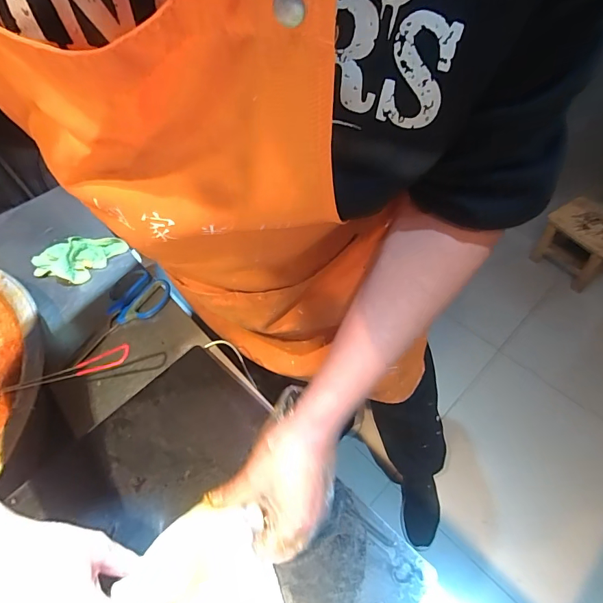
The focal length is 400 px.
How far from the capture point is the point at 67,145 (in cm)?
27.2

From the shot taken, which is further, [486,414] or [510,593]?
[486,414]

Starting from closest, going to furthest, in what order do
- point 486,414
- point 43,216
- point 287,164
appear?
point 287,164
point 43,216
point 486,414

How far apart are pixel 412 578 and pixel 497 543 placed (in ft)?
2.92

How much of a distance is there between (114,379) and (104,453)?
0.11m

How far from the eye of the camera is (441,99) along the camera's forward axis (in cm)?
20.6

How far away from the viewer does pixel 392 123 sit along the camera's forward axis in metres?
0.23

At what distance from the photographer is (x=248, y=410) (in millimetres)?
513

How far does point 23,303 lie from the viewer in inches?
24.68

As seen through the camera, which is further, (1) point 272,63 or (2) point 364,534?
(2) point 364,534

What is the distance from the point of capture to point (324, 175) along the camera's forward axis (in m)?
0.25

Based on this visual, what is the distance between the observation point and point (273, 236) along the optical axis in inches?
14.05

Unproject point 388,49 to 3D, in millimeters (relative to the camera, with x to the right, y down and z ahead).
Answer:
(45, -131, 200)

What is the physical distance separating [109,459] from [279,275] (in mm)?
301

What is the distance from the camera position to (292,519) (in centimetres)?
34.6

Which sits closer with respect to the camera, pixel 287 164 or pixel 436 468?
pixel 287 164

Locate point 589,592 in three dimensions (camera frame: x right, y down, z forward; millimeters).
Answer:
(758, 763, 1001)

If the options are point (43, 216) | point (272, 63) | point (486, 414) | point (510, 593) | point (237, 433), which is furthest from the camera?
point (486, 414)

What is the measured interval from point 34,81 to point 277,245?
0.20m

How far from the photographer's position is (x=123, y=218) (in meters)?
0.32

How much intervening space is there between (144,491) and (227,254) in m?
0.29

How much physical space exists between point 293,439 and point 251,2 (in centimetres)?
30.7

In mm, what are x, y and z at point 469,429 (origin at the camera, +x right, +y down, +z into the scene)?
(563, 426, 1292)
